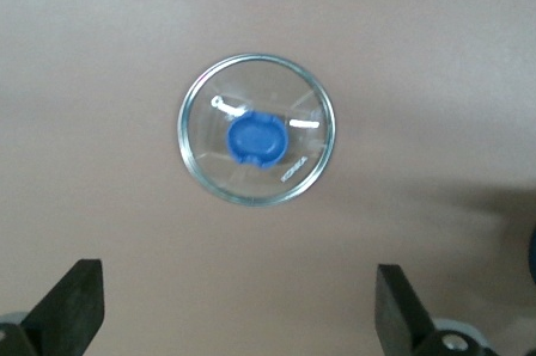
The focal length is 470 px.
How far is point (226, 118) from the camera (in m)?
0.52
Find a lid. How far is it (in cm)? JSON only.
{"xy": [256, 121], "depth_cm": 46.8}
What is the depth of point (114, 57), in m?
0.51
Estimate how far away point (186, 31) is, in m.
0.51
